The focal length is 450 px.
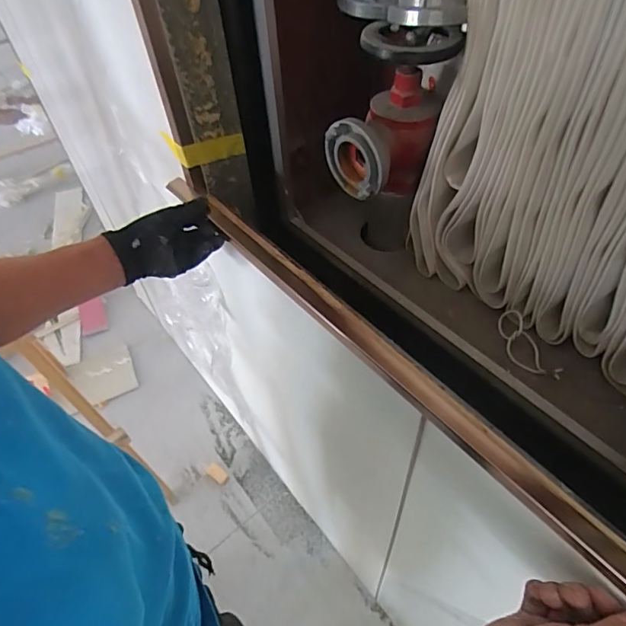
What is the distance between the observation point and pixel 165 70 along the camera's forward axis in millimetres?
536

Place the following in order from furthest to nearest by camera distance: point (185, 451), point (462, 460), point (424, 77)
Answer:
point (185, 451) > point (424, 77) > point (462, 460)

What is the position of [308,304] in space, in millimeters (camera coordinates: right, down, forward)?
(-5, -10, 517)

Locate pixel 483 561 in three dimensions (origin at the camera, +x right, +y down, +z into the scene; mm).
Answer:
(200, 289, 531)

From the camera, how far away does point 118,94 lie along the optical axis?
2.201 ft

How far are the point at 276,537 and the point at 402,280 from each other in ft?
3.053

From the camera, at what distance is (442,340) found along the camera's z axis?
591 mm

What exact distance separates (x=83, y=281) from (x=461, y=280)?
1.585 ft

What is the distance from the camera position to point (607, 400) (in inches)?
20.74

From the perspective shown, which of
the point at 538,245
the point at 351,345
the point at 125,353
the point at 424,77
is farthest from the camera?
the point at 125,353

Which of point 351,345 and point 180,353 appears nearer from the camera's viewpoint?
point 351,345

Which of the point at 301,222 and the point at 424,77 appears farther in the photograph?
the point at 301,222

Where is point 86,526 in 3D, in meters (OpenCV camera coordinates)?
(-0.133, 0.125, 0.273)

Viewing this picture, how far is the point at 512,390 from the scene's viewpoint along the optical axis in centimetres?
52.8

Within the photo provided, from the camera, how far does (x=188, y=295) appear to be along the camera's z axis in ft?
2.706

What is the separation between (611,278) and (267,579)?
1.144 metres

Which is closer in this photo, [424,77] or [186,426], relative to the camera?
[424,77]

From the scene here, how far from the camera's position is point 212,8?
20.58 inches

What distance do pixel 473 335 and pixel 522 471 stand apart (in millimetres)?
264

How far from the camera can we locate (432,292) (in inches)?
26.78

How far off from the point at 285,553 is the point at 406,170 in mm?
1095

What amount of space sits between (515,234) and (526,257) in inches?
1.25

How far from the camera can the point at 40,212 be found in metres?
2.315
